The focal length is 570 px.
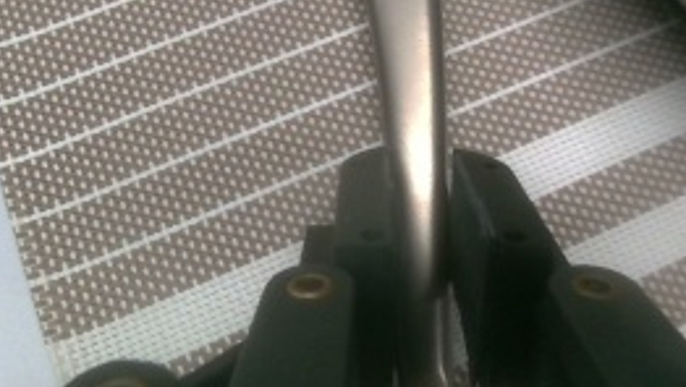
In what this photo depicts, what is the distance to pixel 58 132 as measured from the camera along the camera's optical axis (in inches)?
4.61

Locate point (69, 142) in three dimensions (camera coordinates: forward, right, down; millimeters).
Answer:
(117, -55, -10)

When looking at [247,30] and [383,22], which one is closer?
[383,22]

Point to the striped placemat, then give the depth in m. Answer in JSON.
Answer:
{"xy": [137, 111], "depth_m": 0.117}

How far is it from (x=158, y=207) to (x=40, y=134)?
1.14 inches

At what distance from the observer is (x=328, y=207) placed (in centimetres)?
11.4

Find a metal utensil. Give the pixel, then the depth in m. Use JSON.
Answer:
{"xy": [407, 45], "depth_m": 0.098}

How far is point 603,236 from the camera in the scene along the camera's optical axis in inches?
4.43

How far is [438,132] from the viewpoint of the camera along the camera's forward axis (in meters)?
0.097

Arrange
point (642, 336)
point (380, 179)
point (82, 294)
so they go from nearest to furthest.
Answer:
point (642, 336), point (380, 179), point (82, 294)

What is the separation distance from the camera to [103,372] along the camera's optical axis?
6.2 centimetres

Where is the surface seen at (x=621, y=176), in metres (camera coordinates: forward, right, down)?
(0.114, 0.057, -0.004)

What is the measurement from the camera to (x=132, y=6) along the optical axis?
121 mm

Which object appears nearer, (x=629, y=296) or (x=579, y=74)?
(x=629, y=296)

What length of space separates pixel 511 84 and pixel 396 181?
0.040 meters

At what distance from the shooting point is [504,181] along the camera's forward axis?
0.086 metres

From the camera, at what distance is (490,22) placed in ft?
0.395

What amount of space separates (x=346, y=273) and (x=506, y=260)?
0.80 inches

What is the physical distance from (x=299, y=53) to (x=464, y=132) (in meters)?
0.038
